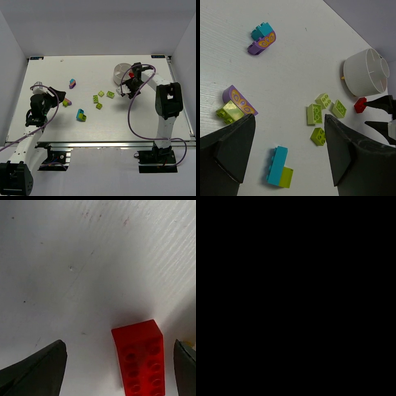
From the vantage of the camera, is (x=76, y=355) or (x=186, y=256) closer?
(x=186, y=256)

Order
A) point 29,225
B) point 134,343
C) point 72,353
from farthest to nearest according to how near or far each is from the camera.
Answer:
point 72,353
point 134,343
point 29,225

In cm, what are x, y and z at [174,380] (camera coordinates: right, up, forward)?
(6.8, -7.4, 21.3)

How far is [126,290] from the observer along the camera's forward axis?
161mm

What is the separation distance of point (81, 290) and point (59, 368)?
48 mm

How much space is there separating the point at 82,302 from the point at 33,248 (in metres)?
0.043

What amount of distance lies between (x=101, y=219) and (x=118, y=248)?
0.062ft

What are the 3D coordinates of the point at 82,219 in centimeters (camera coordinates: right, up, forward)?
(-0.8, 4.1, 13.7)

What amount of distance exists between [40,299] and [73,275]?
0.082 feet

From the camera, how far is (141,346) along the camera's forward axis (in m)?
0.161

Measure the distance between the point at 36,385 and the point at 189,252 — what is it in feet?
0.380

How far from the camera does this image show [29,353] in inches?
6.90

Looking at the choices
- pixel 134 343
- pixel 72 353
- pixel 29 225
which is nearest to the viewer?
pixel 29 225

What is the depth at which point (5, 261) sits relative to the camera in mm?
143

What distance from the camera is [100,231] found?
5.56 inches

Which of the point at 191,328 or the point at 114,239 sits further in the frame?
the point at 191,328

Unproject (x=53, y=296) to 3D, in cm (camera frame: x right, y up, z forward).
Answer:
(-2.6, 0.1, 15.7)

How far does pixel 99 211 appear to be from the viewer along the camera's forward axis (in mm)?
136

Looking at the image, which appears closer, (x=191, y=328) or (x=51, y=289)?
(x=51, y=289)

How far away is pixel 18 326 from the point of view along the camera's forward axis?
0.538 ft

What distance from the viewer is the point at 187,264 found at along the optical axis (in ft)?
0.517

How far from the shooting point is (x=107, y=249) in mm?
146

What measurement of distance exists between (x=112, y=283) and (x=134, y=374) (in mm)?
65
